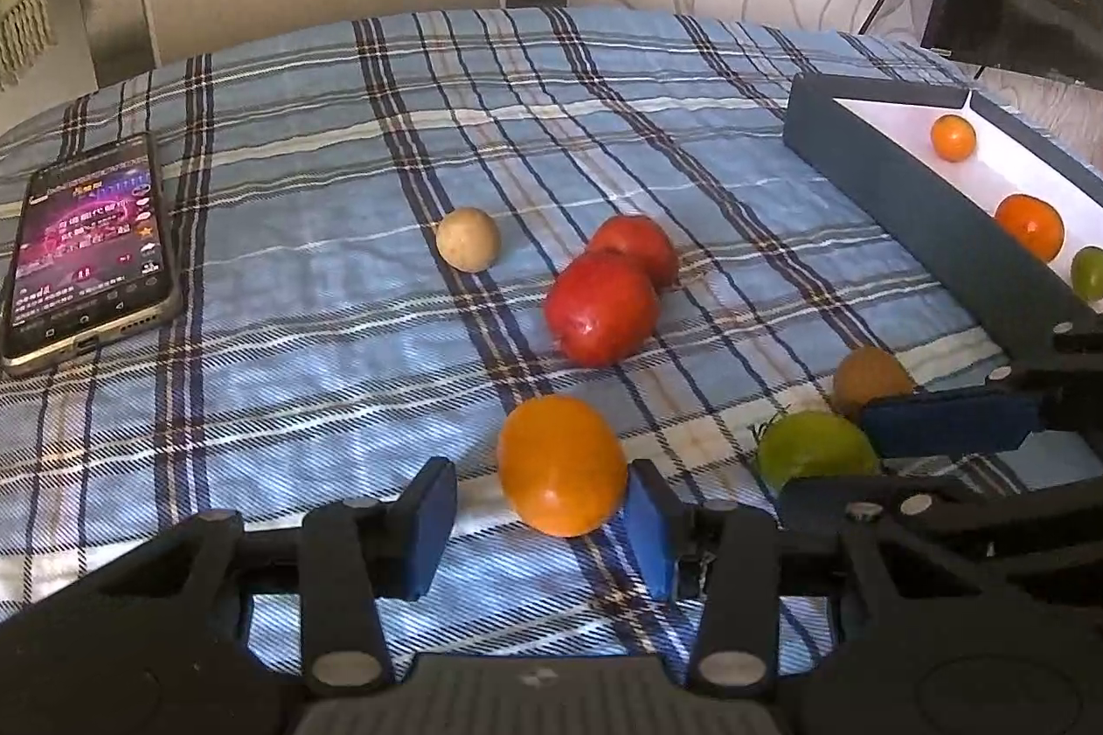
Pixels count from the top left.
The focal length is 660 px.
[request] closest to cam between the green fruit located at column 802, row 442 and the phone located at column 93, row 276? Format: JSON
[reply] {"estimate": "green fruit"}
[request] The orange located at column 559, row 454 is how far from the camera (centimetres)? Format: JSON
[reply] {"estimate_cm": 14.4}
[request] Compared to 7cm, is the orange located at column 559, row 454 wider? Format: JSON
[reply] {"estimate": false}
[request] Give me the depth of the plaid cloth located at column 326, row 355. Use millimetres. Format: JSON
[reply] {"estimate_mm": 200}
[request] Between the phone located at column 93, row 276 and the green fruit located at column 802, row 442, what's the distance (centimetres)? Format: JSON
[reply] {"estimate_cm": 25.3}
